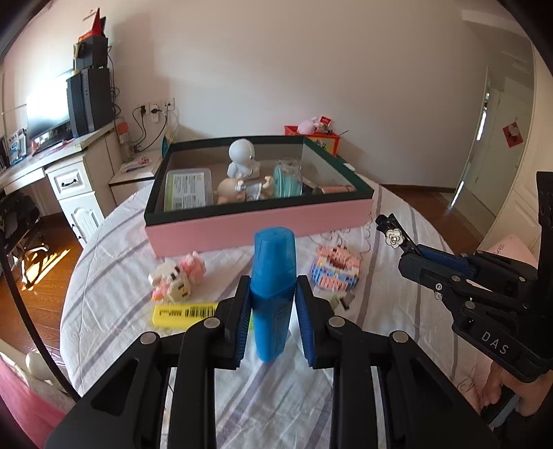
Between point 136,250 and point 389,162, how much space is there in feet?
6.794

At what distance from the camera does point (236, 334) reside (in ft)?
0.233

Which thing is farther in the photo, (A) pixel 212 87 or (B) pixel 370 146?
(B) pixel 370 146

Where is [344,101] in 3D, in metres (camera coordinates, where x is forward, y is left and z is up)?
(1.296, -0.535, 0.918)

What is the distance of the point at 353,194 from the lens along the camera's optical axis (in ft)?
0.810

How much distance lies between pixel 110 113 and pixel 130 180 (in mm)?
487

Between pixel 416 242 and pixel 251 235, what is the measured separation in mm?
237

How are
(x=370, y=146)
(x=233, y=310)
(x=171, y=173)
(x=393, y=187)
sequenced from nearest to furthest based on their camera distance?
(x=233, y=310) → (x=171, y=173) → (x=370, y=146) → (x=393, y=187)

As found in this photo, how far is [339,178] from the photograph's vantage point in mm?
322

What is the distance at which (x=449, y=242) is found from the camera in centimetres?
143.4

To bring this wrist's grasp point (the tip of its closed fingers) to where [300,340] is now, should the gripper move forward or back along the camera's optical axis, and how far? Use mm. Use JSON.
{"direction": "forward", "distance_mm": 27}

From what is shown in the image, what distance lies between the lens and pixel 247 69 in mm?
1040

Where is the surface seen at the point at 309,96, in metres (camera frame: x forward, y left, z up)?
(1.235, -0.260, 0.888)

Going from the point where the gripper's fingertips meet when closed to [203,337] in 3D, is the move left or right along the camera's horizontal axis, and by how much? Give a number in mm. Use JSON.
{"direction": "left", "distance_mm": 24}

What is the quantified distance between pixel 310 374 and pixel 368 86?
5.790ft

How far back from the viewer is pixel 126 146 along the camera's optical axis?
1015mm

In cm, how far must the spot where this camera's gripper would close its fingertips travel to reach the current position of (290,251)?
3.7

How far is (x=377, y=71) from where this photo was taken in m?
1.157

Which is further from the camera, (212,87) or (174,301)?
(212,87)

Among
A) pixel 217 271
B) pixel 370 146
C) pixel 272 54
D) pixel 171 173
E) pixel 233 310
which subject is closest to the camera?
pixel 233 310

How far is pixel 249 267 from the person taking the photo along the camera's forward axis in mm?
217

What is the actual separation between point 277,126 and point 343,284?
4.447 feet

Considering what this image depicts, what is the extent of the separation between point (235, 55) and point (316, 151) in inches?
43.63

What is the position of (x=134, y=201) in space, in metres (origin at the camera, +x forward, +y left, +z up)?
(0.294, 0.224, 0.043)

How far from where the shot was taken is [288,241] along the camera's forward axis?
10.2cm

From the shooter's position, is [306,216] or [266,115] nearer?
[306,216]

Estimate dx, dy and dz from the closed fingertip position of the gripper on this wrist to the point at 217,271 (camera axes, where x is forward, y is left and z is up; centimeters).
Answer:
(7.8, 5.5, -1.1)
